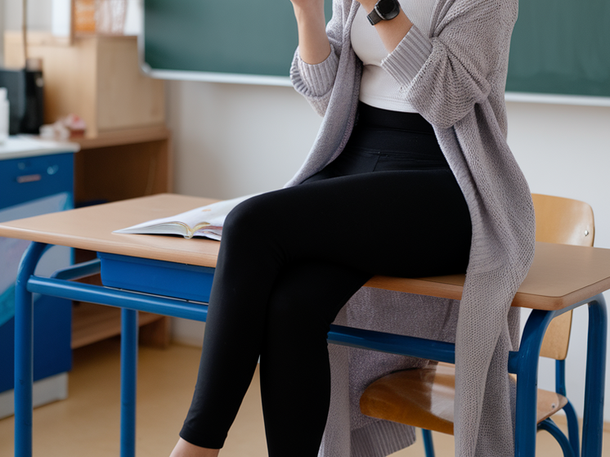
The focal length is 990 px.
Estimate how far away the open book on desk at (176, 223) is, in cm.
171.3
